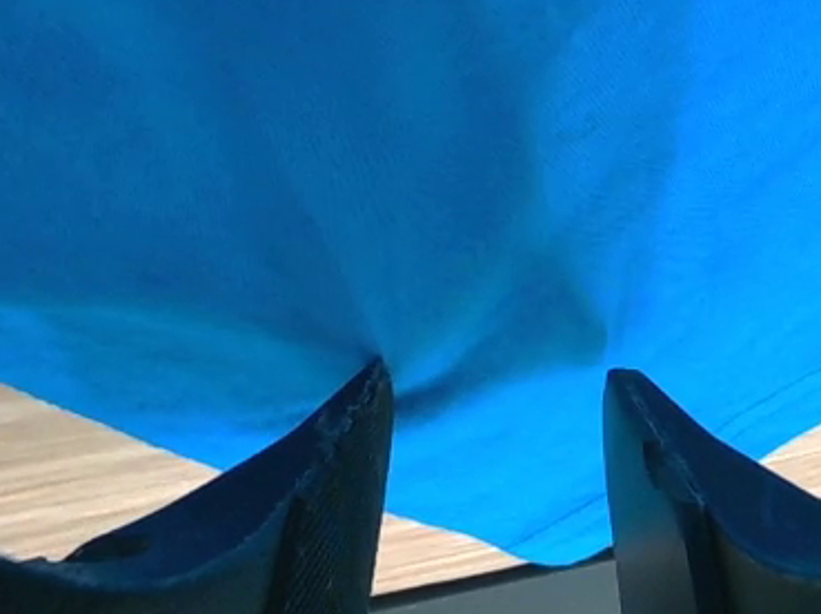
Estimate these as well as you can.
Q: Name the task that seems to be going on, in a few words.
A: Handling or folding a cloth
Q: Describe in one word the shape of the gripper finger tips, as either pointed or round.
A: Pointed
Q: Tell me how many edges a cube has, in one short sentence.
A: A cube has twelve edges.
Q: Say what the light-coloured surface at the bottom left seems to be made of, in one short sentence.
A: It seems to be made of wood or a wood-look material.
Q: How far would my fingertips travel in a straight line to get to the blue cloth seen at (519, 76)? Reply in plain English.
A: The fingertips are 5.9 centimetres from the blue cloth seen at (519, 76).
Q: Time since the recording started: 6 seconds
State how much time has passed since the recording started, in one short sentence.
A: 6 seconds have passed since the recording started.
